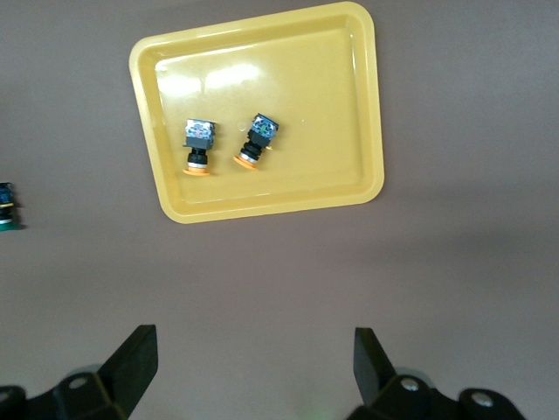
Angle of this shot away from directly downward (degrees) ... 15
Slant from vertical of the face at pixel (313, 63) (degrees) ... 89
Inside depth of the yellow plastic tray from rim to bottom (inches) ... 1.0
